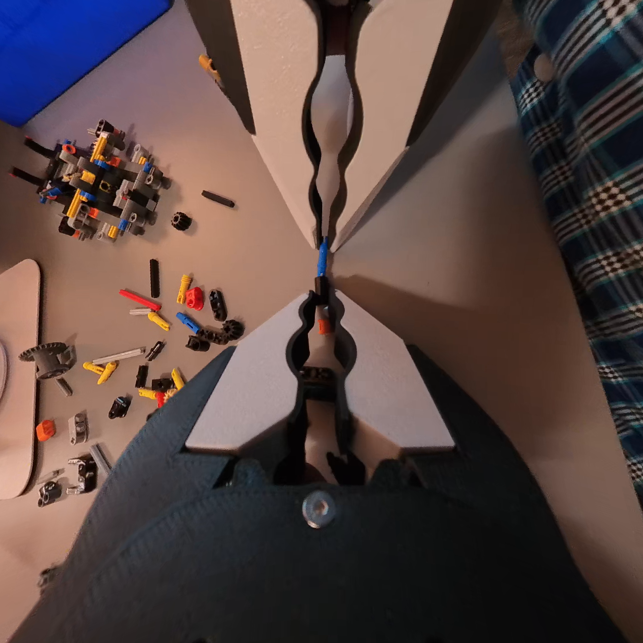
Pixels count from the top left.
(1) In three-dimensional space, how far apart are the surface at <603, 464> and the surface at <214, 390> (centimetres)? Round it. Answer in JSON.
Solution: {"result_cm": 15}
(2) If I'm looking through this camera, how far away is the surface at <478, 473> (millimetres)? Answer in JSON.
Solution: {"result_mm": 58}
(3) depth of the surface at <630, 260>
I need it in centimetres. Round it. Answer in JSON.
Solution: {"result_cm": 8}
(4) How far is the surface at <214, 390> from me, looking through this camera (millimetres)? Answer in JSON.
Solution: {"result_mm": 78}
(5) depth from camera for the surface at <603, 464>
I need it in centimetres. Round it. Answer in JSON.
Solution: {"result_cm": 10}
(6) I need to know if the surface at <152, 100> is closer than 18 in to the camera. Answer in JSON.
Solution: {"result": true}
